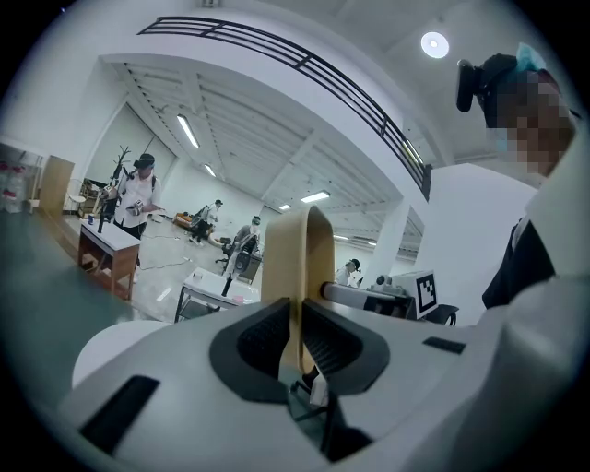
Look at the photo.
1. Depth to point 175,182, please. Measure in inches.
153.4 in.
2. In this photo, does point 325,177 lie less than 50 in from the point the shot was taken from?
No.
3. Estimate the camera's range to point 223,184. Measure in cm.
442.8 cm.
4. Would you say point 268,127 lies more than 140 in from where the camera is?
No.
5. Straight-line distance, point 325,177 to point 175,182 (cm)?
503.9 cm.
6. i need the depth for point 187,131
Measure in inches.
78.7 in.
